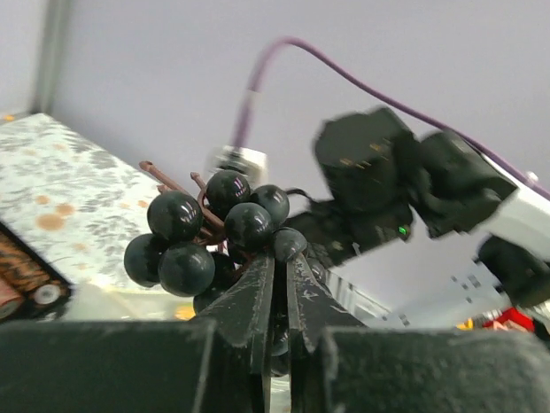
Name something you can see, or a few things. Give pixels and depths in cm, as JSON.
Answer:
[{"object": "grapes", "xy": [196, 232], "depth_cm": 13.4}]

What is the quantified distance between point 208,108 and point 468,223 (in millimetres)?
594

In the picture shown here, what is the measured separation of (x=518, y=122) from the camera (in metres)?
0.65

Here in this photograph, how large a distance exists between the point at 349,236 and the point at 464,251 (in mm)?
584

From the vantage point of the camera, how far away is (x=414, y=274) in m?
0.84

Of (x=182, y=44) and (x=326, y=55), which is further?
(x=182, y=44)

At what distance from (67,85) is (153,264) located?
84.9 centimetres

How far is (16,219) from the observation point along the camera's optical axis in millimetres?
607

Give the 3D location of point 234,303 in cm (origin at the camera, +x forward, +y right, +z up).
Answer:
(9.1, -1.0, -2.3)

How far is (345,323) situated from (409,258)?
800mm

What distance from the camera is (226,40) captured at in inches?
27.83

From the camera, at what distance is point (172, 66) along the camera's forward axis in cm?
75.3

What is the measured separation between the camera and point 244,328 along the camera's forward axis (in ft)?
0.25

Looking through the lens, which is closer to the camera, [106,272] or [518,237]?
[518,237]

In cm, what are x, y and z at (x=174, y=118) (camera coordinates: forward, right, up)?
(80.5, -20.9, 18.4)

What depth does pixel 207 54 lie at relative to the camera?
0.73 meters

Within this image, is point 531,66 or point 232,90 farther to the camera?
point 232,90

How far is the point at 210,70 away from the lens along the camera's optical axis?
0.74 meters
